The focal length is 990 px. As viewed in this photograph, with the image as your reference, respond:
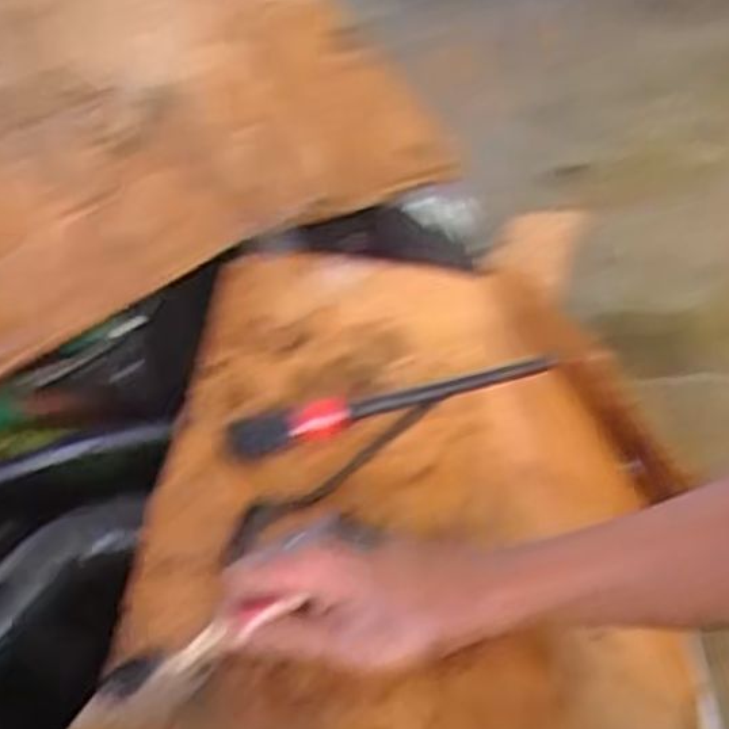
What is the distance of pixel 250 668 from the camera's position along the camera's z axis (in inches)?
21.13

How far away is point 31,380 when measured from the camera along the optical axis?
71.1 cm

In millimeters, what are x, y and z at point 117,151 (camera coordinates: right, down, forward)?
(-189, -163, 768)

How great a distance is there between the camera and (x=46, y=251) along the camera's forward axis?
0.734m

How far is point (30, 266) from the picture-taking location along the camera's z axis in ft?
2.401

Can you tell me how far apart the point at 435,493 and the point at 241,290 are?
0.223 metres

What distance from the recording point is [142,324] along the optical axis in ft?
2.335

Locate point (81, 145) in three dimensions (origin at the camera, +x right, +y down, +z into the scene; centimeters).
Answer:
(-21.6, -16.7, 76.8)

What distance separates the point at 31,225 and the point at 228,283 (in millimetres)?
153

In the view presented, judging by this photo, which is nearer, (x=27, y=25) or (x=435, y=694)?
(x=435, y=694)

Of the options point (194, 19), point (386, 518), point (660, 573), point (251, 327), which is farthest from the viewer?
point (194, 19)

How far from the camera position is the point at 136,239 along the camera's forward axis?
72.6cm

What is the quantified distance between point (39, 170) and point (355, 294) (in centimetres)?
25.8

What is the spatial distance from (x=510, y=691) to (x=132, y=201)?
1.452 ft

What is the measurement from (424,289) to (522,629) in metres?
0.289

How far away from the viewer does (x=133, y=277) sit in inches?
28.43

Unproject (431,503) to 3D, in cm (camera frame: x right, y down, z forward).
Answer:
(4.3, 8.8, 62.5)

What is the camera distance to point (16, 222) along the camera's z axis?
2.450 feet

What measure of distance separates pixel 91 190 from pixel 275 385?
0.217m

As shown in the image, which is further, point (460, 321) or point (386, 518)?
point (460, 321)

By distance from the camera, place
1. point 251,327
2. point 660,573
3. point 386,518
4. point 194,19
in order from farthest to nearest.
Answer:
point 194,19, point 251,327, point 386,518, point 660,573

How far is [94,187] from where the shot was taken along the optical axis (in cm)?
75.9
